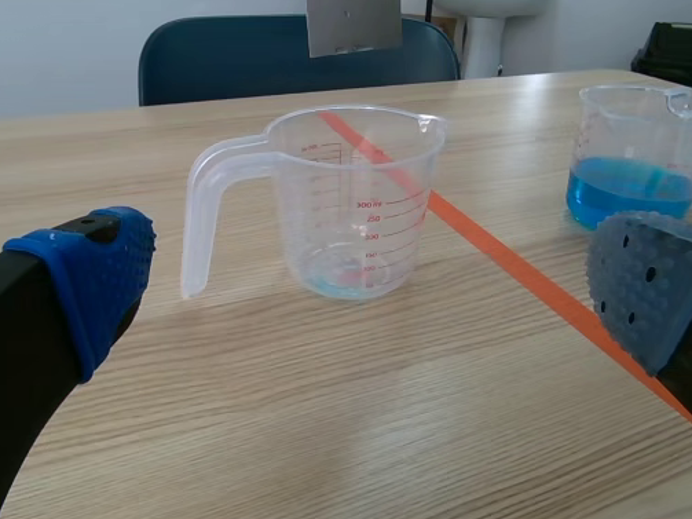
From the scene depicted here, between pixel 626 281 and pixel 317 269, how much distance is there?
0.198 m

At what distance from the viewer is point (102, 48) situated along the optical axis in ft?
2.911

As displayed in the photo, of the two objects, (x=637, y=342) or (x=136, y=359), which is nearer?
(x=637, y=342)

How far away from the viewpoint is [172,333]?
10.54 inches

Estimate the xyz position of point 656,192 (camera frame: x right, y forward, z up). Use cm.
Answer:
(19.6, 34.7, 4.3)

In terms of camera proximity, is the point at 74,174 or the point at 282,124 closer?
the point at 282,124

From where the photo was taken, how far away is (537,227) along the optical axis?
383mm

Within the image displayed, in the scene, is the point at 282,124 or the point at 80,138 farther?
the point at 80,138

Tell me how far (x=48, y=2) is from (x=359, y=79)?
0.528m

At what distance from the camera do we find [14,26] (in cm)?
81.2

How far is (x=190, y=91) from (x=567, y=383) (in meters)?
0.565

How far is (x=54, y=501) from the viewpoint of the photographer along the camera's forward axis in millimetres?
187

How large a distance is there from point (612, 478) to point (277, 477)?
0.126 meters

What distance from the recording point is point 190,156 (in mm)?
468

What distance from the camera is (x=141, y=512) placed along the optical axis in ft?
0.610

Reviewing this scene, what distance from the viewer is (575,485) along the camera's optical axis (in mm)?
207

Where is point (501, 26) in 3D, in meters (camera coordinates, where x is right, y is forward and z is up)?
(0.604, 2.097, 0.907)

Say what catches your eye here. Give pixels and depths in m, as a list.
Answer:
- blue chair [289, 54]: 0.695 m
